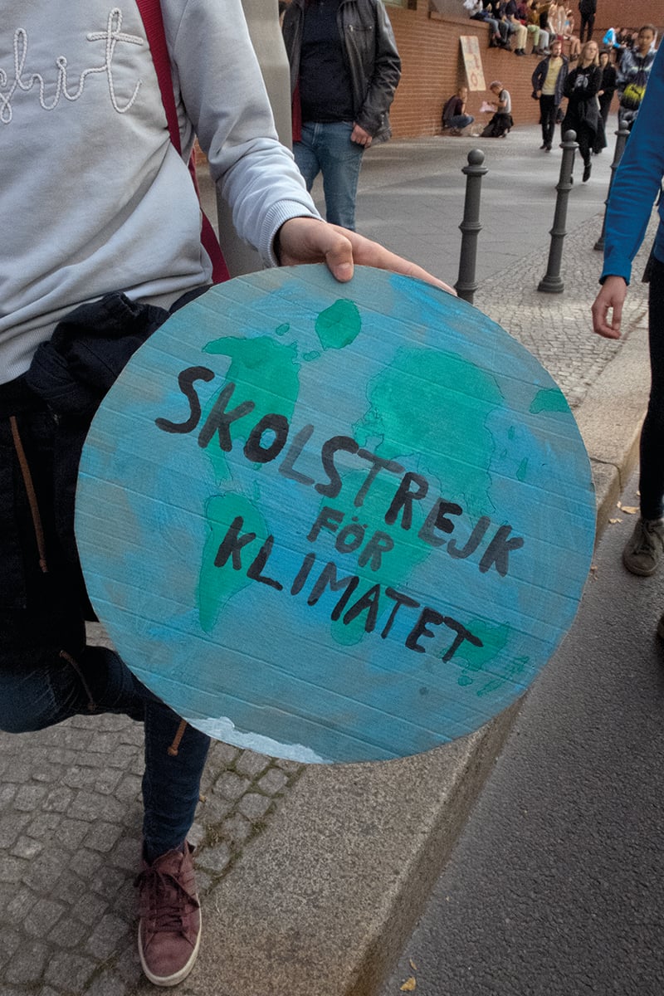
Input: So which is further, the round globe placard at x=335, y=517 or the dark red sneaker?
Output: the dark red sneaker
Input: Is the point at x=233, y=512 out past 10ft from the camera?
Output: no
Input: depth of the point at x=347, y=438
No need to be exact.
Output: about 5ft
